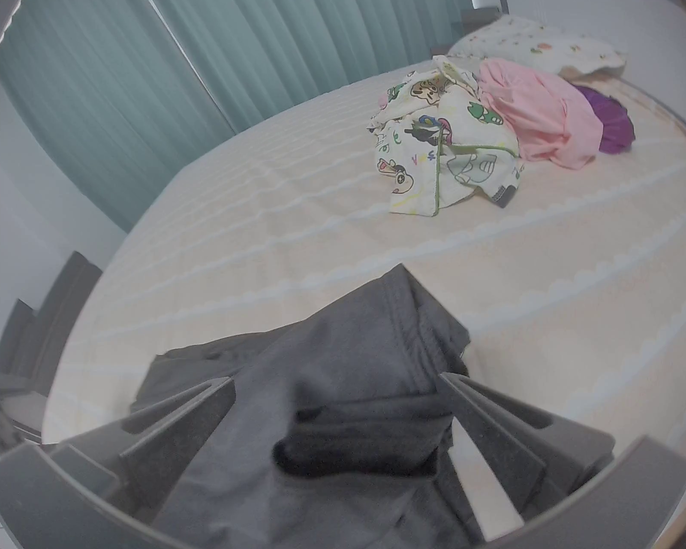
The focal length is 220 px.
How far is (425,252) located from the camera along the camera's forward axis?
0.636 ft

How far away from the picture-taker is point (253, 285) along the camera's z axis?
0.24 m

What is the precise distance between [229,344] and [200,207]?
42.7 cm

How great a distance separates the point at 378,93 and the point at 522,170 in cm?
57.5

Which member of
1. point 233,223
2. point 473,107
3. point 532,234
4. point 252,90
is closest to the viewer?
point 532,234

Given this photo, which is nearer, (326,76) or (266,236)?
(266,236)

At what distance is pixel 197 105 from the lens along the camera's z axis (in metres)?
1.02

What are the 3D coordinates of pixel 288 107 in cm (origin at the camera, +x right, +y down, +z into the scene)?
(-33.0, -105.3, 116.7)

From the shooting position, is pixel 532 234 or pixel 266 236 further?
pixel 266 236

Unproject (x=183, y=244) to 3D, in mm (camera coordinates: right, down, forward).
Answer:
(-318, -59, 378)

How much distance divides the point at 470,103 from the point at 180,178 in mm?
1208

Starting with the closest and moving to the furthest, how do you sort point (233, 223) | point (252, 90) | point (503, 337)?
point (503, 337)
point (233, 223)
point (252, 90)

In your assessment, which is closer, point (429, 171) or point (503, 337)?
point (503, 337)

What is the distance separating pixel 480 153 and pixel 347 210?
0.16 metres

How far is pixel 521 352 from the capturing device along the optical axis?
0.12 meters

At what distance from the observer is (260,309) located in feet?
0.71

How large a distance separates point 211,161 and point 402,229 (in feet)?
3.07

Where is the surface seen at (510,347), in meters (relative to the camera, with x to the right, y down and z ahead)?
(0.115, 0.050, 0.128)

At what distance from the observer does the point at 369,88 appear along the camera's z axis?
0.65m

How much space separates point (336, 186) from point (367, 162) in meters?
0.07

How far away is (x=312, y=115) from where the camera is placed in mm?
635

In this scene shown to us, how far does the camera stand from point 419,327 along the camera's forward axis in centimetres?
13.8

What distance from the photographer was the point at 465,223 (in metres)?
0.20
